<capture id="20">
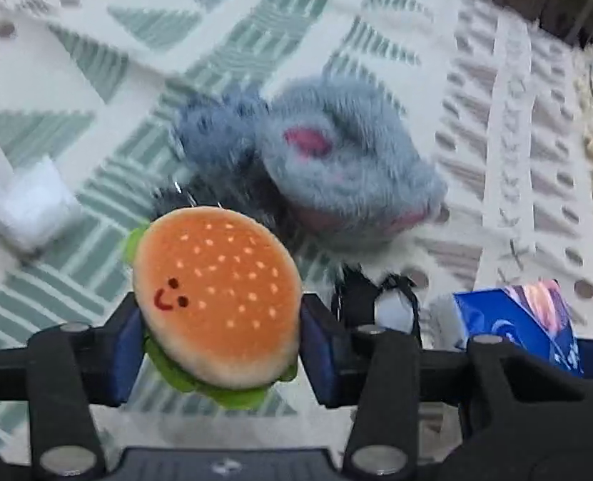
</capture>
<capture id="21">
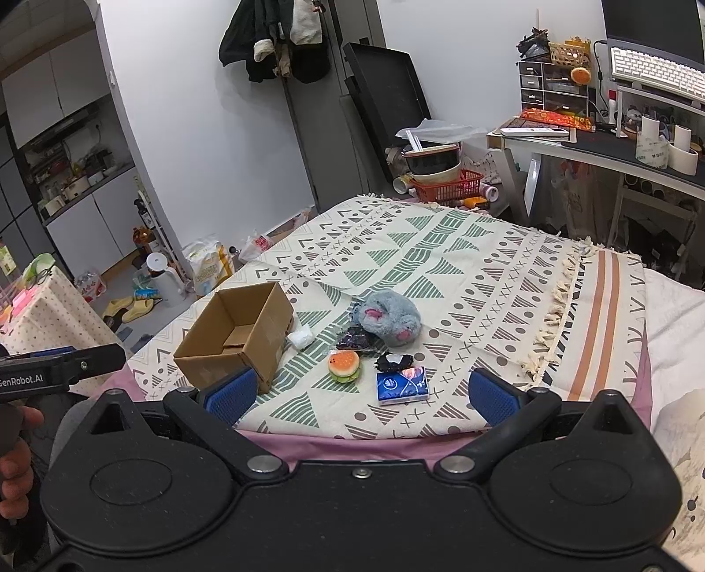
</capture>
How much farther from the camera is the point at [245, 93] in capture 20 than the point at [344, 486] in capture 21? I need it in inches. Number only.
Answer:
10.3
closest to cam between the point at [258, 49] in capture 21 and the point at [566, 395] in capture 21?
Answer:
point at [566, 395] in capture 21
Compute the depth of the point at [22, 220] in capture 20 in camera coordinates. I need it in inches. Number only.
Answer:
8.9
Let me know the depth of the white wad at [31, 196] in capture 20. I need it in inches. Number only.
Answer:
9.2
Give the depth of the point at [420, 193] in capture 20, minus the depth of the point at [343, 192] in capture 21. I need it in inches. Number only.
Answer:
-64.5
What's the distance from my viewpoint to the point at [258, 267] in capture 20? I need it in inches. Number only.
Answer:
5.5
